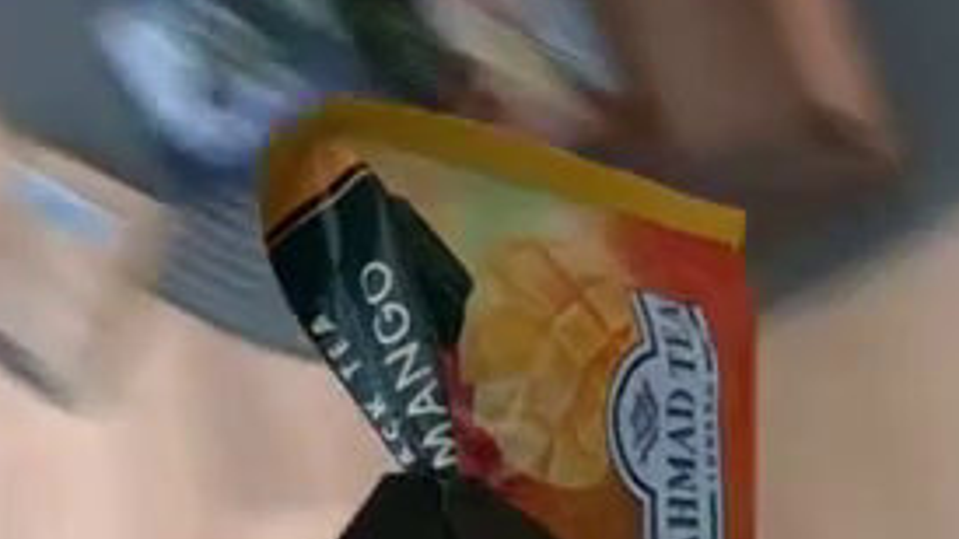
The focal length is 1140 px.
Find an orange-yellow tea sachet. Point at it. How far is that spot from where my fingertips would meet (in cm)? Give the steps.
Where the fingertips would meet: at (439, 537), depth ~ 11.0 cm
Orange-yellow tea sachet: at (516, 281), depth ~ 12.4 cm
Forward = object depth - fingertip depth = 12.4 - 11.0 = 1.4 cm
Right of the fingertips ~ 1.0 cm
Down from the fingertips ~ -2.5 cm
Distance = sqrt(forward**2 + right**2 + down**2) = sqrt(1.4**2 + 1.0**2 + (-2.5)**2) = 3.0 cm
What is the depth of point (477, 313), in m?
0.120
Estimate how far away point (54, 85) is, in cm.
33.7
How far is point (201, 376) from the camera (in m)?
0.315
